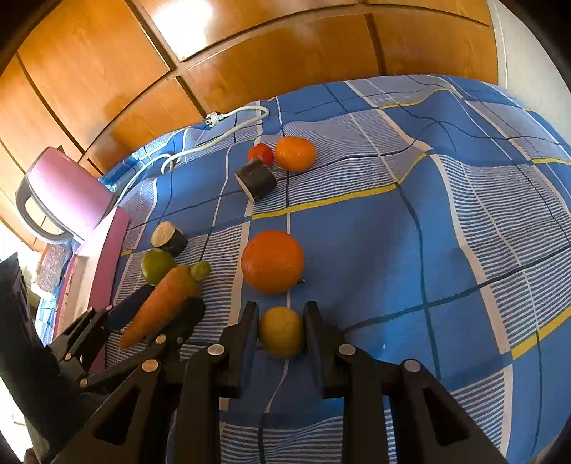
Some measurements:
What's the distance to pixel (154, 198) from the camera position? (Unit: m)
0.292 metres
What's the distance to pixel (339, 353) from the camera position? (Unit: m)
0.076 metres
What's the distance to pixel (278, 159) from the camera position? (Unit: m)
0.196 metres
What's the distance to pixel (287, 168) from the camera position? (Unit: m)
0.199 metres
